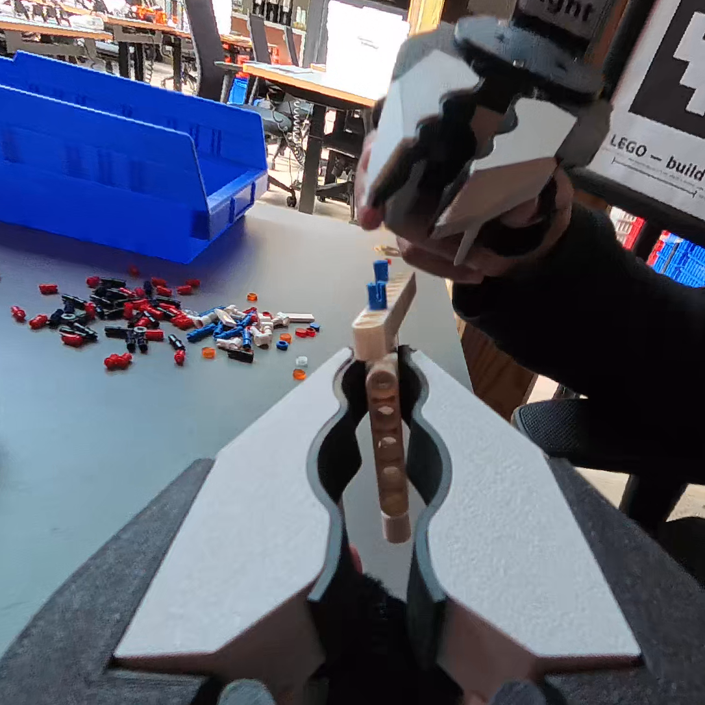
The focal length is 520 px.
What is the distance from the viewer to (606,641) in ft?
0.196

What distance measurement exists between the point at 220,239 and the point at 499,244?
0.344 m

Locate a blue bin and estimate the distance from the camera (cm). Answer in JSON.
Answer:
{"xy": [36, 139], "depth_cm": 42.0}

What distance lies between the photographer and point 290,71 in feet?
9.509

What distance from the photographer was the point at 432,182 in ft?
0.799

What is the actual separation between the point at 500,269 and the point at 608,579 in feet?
0.833

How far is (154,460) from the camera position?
0.249 meters

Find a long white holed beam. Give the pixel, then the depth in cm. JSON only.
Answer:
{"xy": [386, 450], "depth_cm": 12.3}

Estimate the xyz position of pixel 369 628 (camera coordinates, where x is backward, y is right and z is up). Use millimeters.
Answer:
(-175, 7, -98)

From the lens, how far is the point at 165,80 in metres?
5.332

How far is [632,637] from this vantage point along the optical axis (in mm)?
60

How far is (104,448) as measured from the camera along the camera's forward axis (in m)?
0.250

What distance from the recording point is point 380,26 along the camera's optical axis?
3827mm

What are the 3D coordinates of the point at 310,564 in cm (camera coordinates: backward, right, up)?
(-7.3, -0.6, -3.1)
